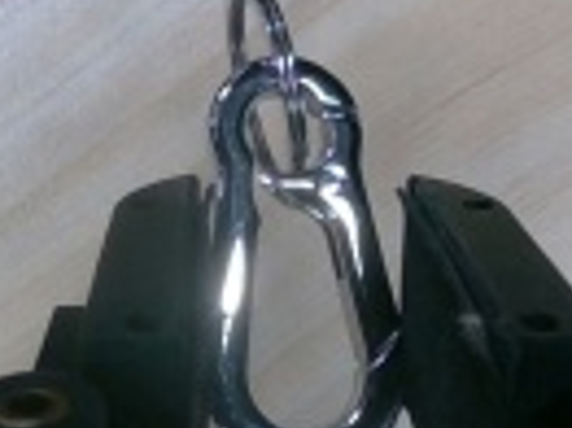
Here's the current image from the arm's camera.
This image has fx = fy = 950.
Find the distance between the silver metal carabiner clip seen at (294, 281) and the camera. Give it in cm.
Depth: 16.5 cm.

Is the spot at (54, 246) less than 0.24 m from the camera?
yes

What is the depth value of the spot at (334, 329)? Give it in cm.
16.8 cm or so.

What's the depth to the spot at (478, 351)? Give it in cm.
Somewhere near 8.2 cm.

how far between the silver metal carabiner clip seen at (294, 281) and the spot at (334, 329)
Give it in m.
Close to 0.011 m.

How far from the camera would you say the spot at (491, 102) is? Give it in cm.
It's 16.7 cm away.

